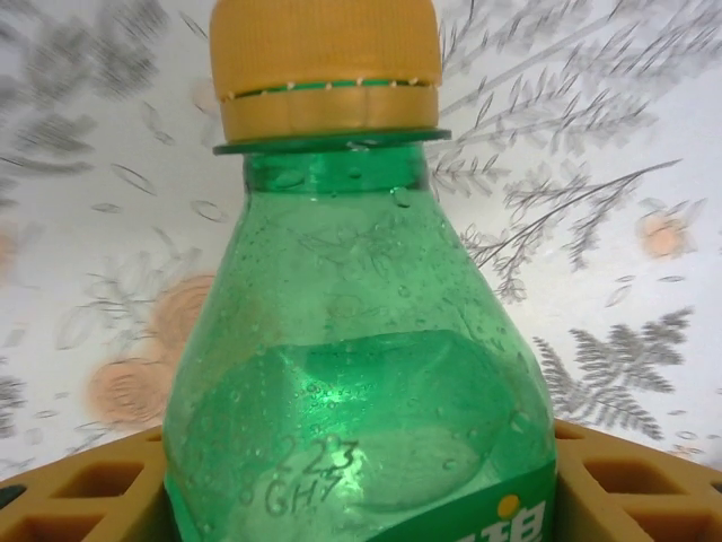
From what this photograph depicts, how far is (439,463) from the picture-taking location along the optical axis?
0.054 meters

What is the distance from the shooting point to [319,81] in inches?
2.51

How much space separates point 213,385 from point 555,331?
12.9 cm

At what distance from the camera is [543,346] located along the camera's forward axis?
0.156 m

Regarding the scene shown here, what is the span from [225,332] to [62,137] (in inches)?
4.39

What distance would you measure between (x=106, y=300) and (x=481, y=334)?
135 millimetres

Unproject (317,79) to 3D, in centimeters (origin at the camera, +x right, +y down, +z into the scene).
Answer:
(-0.6, -2.8, 6.4)

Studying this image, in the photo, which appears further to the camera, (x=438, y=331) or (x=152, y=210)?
(x=152, y=210)

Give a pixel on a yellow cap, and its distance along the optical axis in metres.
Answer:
(325,68), 0.063 metres

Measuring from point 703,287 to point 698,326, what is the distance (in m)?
0.015

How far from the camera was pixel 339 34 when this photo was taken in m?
0.063

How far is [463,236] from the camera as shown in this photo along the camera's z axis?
143mm

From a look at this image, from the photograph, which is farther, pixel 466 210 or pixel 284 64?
pixel 466 210

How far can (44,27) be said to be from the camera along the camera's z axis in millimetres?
124

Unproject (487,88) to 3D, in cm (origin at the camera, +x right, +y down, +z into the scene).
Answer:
(3.9, -5.3, 12.9)

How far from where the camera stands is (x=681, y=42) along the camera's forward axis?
125 millimetres

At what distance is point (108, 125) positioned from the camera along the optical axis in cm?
13.3

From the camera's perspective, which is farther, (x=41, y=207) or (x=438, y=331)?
(x=41, y=207)
